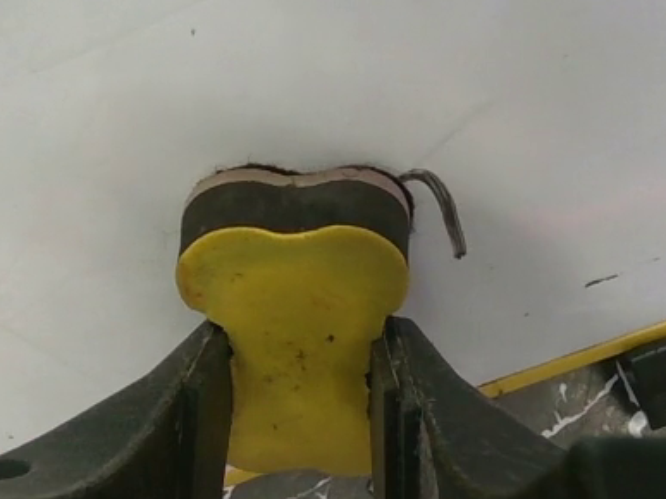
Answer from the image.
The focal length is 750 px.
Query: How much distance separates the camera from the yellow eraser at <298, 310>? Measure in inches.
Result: Roughly 4.9 inches.
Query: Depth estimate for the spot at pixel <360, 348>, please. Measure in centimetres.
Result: Approximately 12.9 centimetres.
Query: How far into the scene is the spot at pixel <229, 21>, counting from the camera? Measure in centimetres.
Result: Maybe 11.0 centimetres.
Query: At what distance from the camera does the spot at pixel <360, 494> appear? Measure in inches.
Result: 8.5 inches from the camera.
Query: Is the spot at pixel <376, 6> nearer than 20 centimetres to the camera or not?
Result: Yes.
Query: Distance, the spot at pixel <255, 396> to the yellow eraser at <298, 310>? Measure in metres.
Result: My estimate is 0.021 metres.
